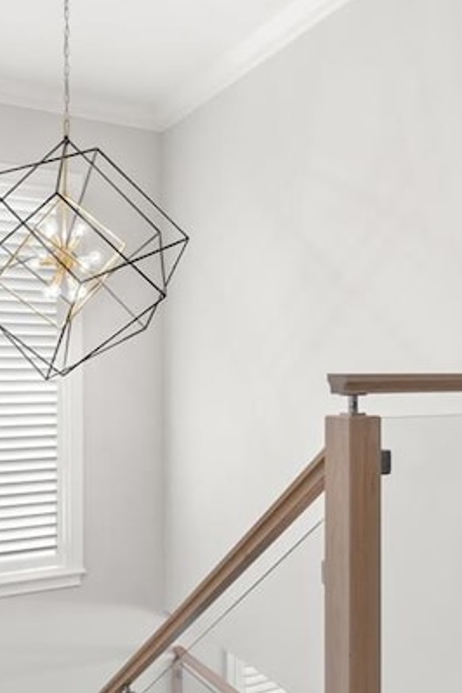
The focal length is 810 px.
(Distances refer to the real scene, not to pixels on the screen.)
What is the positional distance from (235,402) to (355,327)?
3.14 feet

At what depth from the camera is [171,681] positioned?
86.5 inches

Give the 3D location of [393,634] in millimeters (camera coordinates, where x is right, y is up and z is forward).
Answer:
(307, -547, 1528)

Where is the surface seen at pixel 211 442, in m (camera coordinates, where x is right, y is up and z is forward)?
(-0.10, -0.48, 4.03)

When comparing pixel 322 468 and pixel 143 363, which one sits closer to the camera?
pixel 322 468

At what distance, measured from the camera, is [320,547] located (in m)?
1.61

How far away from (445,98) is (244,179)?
4.24 ft

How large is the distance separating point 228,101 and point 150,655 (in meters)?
2.67

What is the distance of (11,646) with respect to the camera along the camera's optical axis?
409 cm

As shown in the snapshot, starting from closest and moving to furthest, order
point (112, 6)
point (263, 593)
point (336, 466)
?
point (336, 466)
point (263, 593)
point (112, 6)

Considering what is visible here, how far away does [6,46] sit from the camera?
148 inches

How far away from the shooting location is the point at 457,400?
2567 millimetres

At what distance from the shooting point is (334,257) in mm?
3143

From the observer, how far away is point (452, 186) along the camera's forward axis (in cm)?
260

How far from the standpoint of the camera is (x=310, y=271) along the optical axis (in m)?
3.29

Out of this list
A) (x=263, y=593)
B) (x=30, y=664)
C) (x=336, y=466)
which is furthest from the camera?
(x=30, y=664)

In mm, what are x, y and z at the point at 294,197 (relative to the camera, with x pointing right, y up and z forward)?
(263, 616, 3382)

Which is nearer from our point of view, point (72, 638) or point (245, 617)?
point (245, 617)

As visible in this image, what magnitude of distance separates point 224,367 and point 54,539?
4.27ft

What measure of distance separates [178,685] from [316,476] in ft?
3.27

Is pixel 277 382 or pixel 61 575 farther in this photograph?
pixel 61 575

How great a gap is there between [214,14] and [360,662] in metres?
2.79

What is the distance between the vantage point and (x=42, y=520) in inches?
165
